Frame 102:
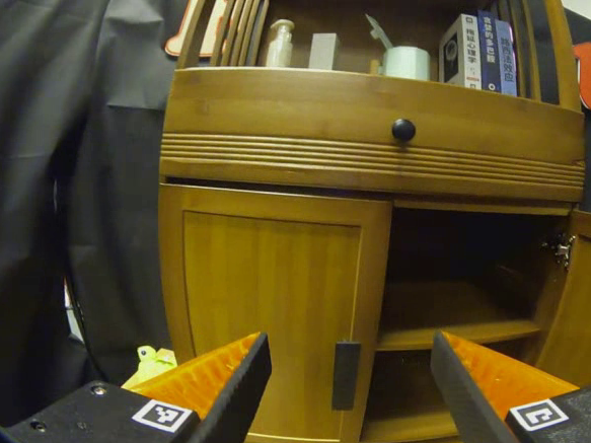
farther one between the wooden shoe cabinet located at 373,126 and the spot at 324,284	the spot at 324,284
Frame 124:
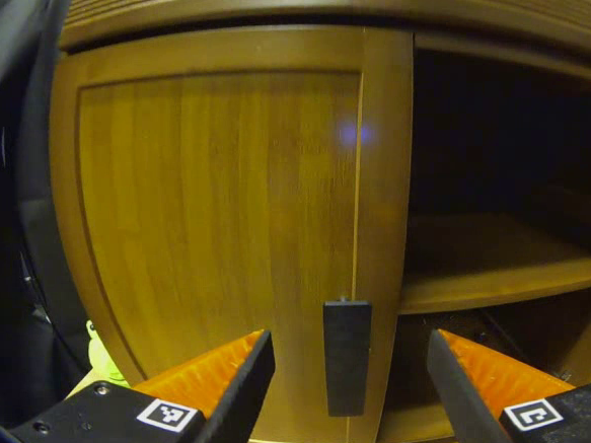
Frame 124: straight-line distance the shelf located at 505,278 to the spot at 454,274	4.8 centimeters
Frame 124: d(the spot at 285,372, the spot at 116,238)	18.8 centimeters
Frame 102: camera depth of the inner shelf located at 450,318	43.6 centimeters
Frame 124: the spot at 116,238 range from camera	23.0 centimeters
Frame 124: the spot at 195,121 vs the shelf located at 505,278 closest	the spot at 195,121
